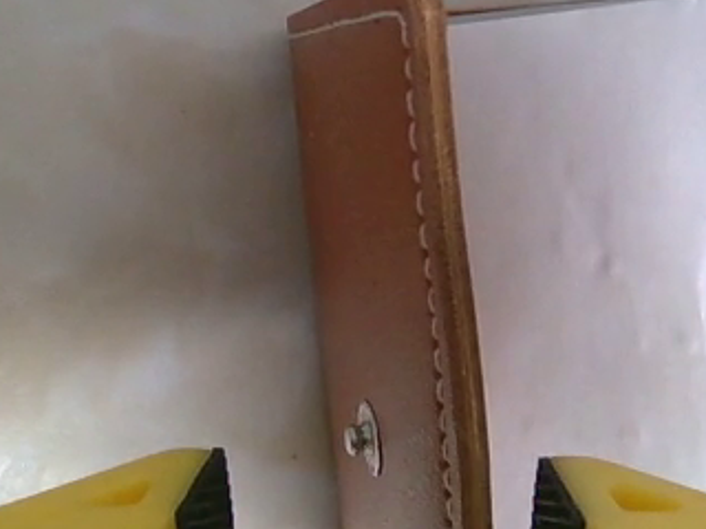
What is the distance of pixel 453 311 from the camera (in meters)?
0.098

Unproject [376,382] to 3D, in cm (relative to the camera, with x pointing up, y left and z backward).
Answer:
(-1.7, -0.3, -12.7)

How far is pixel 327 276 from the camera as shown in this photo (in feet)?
0.475

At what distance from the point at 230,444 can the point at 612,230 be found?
7.4cm

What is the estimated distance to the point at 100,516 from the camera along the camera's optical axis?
0.077 m

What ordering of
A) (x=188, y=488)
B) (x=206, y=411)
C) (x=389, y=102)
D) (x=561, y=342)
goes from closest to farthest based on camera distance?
(x=188, y=488) < (x=389, y=102) < (x=561, y=342) < (x=206, y=411)

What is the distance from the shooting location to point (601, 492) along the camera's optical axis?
0.081 meters

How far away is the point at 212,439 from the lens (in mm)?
151

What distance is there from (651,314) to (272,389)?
0.220 feet

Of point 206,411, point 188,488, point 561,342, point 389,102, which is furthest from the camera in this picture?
point 206,411

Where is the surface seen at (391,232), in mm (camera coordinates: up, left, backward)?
(4, -5, -112)

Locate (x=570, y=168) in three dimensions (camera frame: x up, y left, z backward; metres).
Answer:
(0.014, -0.031, -0.122)

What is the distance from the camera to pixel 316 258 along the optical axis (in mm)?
150

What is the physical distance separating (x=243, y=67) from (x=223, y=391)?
0.180ft

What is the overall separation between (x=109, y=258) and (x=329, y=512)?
0.065 metres

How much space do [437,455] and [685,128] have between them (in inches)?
2.18

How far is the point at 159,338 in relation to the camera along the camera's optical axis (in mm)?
142

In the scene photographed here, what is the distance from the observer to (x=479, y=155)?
12.5 centimetres

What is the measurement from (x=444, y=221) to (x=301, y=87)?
0.054 m

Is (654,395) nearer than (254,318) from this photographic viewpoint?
Yes

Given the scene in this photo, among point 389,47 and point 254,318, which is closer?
point 389,47

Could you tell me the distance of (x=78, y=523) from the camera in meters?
0.076
